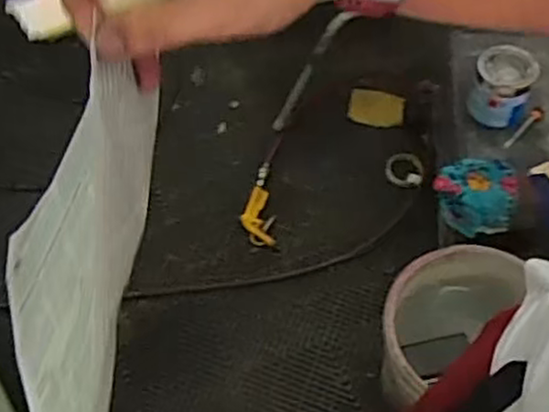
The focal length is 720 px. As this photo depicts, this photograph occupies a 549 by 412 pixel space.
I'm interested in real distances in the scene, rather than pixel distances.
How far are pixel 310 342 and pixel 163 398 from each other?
0.32 metres

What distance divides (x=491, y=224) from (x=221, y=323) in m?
0.58

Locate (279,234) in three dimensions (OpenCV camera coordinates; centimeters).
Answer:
(1.1, 6.6, 164.9)

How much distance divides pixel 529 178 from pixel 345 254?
1.502ft

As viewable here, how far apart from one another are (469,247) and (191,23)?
1021 millimetres

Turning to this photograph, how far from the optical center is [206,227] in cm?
163.8

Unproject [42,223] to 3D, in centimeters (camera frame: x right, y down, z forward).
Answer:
(-22.8, 1.8, 70.4)

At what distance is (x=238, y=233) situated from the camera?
5.373ft

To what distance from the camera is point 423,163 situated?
5.697ft

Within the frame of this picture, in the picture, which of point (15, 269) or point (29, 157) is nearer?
point (15, 269)

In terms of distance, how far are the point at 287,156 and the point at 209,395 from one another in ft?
1.98

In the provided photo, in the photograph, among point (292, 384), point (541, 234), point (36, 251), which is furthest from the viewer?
point (292, 384)

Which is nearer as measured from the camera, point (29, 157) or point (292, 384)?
point (292, 384)

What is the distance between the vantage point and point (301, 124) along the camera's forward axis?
1.77 metres

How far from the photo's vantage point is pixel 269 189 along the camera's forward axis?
5.576ft

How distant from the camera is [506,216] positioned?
4.262ft

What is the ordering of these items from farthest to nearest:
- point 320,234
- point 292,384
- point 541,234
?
point 320,234 > point 292,384 > point 541,234

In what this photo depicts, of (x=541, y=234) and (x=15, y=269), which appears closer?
(x=15, y=269)

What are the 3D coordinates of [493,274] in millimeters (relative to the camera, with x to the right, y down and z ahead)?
(393, 122, 1299)

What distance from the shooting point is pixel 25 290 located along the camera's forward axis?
26.49 inches

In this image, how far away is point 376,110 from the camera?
1.79 meters

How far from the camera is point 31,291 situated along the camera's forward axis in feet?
2.14

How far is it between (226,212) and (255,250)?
0.393 ft
